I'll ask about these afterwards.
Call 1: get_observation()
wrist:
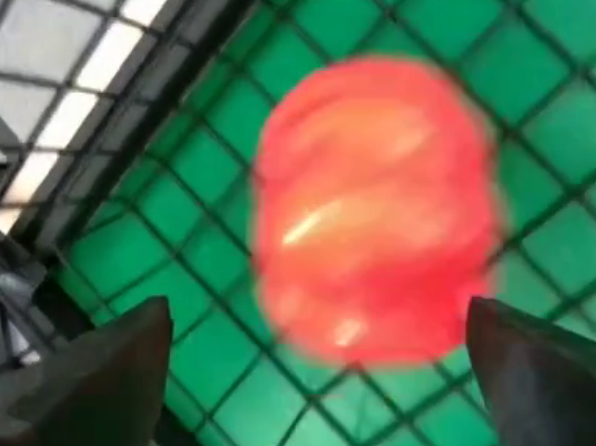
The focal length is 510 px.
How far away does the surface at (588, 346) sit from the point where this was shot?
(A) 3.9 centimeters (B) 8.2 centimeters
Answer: B
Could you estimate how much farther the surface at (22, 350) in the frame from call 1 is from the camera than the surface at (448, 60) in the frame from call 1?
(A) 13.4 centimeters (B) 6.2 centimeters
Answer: B
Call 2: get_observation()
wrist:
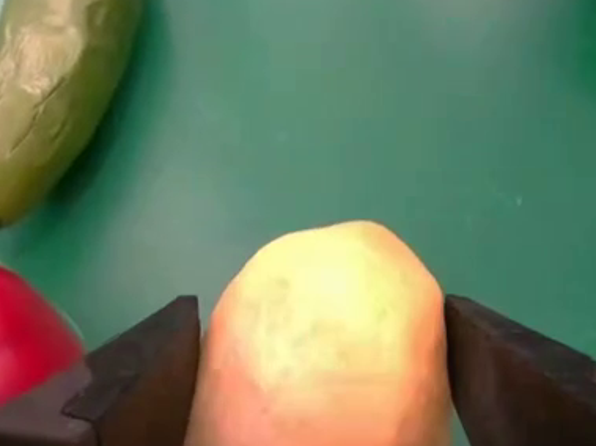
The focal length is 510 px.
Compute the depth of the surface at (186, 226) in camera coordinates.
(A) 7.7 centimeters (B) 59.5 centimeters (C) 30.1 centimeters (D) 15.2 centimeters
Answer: D
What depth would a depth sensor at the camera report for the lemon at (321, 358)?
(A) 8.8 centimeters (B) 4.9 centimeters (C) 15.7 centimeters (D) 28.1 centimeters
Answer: A
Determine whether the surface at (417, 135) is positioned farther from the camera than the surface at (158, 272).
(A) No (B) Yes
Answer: B
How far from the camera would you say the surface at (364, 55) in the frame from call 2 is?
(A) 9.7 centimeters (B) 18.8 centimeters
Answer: B
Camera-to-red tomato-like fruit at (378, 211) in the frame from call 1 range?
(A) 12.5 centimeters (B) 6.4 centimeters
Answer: A
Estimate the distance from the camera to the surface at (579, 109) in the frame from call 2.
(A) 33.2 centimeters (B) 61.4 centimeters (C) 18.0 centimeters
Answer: C
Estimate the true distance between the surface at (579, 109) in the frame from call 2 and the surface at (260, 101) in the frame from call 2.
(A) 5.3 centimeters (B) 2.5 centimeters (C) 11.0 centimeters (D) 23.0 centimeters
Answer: C
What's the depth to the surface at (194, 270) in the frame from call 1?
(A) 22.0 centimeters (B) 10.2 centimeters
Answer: A
